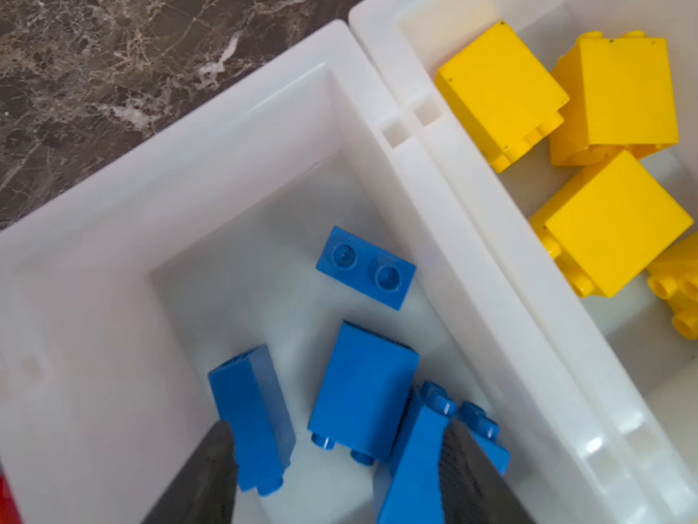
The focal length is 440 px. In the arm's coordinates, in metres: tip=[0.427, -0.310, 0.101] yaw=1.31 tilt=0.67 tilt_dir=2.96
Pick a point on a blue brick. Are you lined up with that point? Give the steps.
Blue brick: at (353, 259)
Going straight down, the gripper lands at: (343, 385)
Gap right in the picture ≈ 0.004 m
Gap up in the picture ≈ 0.042 m
Picture right, in the arm's axes = (cos(yaw), sin(yaw)) = (cos(1.31), sin(1.31)) = (0.258, 0.966)
Picture up, in the arm's axes = (-sin(yaw), cos(yaw)) = (-0.966, 0.258)
Move = gap right × picture right + gap up × picture up = 0.004 × (0.258, 0.966) + 0.042 × (-0.966, 0.258) = (-0.040, 0.015) m
Goal = tip + move = (0.427, -0.310) + (-0.040, 0.015) = (0.387, -0.295) m
Length of the move = √((-0.040)² + 0.015²) = 0.043 m
Lined up (within 0.02 m)? 0.043 ≥ 0.02, so no
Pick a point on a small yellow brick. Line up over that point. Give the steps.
Small yellow brick: at (500, 90)
Going straight down, the gripper lands at: (343, 385)
Gap right in the picture ≈ 0.059 m
Gap up in the picture ≈ 0.100 m
Picture right, in the arm's axes = (cos(yaw), sin(yaw)) = (cos(1.31), sin(1.31)) = (0.258, 0.966)
Picture up, in the arm's axes = (-sin(yaw), cos(yaw)) = (-0.966, 0.258)
Move = gap right × picture right + gap up × picture up = 0.059 × (0.258, 0.966) + 0.100 × (-0.966, 0.258) = (-0.081, 0.083) m
Goal = tip + move = (0.427, -0.310) + (-0.081, 0.083) = (0.346, -0.227) m
Length of the move = √((-0.081)² + 0.083²) = 0.116 m
Lined up before moving (within 0.02 m)? 0.116 ≥ 0.02, so no
